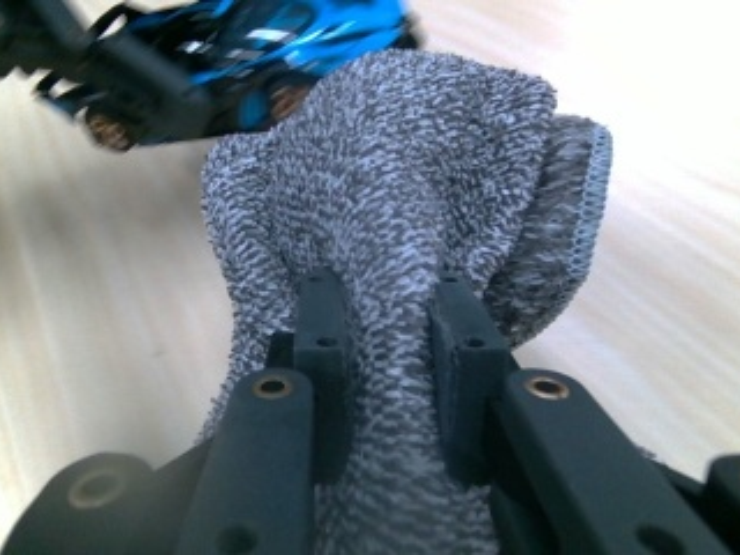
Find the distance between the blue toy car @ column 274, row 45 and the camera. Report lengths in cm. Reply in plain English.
Looking through the camera, the blue toy car @ column 274, row 45 is about 16.5 cm away.
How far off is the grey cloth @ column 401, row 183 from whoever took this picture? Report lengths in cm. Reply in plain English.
The grey cloth @ column 401, row 183 is at a depth of 10.0 cm.
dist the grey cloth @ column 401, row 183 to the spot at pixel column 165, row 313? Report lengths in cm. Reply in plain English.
The Euclidean distance from the grey cloth @ column 401, row 183 to the spot at pixel column 165, row 313 measures 14.5 cm.
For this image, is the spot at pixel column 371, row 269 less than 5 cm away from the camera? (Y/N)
N.
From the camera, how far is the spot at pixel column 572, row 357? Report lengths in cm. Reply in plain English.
The photo places the spot at pixel column 572, row 357 at a depth of 17.3 cm.
